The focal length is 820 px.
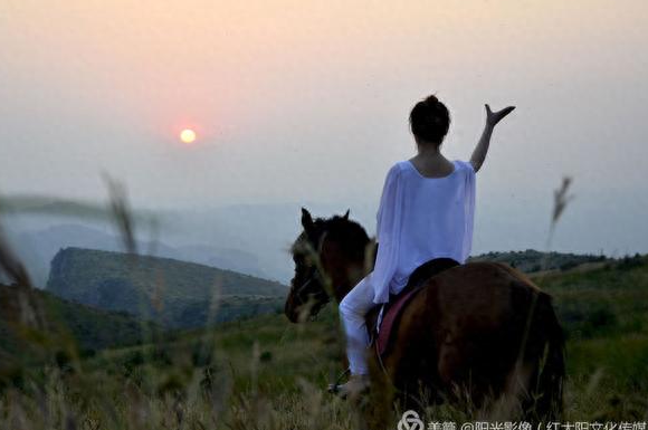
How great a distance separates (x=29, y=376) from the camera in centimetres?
152

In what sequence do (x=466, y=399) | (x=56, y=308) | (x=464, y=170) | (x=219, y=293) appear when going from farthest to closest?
(x=464, y=170) > (x=466, y=399) > (x=219, y=293) > (x=56, y=308)

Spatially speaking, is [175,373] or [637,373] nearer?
[175,373]

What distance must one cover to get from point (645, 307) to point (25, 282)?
19.4 meters

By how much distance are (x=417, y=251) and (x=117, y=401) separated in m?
3.92

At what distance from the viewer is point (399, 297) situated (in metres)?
5.74

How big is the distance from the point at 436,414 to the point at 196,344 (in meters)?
3.56

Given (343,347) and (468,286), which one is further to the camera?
(468,286)

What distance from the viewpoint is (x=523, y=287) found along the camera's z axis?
4.69 m

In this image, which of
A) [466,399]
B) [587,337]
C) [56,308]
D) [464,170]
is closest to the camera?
[56,308]

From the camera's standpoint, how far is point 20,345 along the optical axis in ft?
5.01

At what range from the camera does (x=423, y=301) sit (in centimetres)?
514

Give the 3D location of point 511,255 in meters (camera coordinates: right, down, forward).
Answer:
(10.15, 2.18, 44.40)

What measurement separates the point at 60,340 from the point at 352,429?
2.38 m

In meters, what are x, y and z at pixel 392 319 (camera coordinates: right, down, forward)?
(0.46, 0.71, 5.52)

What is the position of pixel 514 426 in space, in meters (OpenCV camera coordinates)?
(0.90, 0.99, 3.85)

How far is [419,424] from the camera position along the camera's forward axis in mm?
4362

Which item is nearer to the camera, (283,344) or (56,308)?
(56,308)

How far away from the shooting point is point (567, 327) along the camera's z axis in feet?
57.2

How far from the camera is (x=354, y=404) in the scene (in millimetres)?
2598

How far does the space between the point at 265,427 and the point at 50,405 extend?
91 centimetres

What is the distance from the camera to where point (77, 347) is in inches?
52.8

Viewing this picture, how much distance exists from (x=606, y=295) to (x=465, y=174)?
58.9ft
